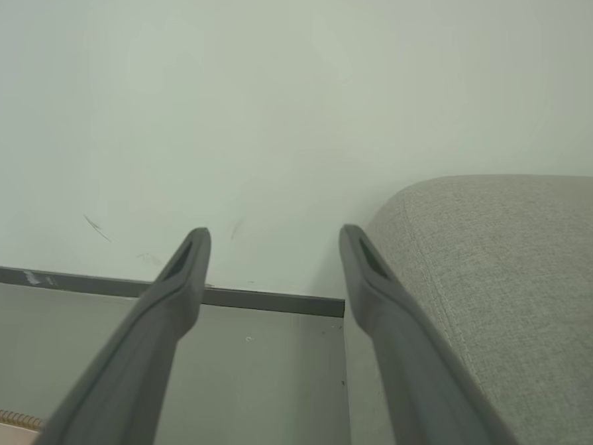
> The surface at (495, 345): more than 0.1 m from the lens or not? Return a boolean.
true
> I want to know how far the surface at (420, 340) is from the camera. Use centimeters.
About 7.2 cm.
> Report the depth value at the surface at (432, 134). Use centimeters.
40.9 cm, roughly.
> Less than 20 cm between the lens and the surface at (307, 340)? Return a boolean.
false
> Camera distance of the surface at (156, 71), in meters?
Estimated at 0.380 m.
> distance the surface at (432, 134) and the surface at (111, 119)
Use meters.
They're about 0.411 m apart.
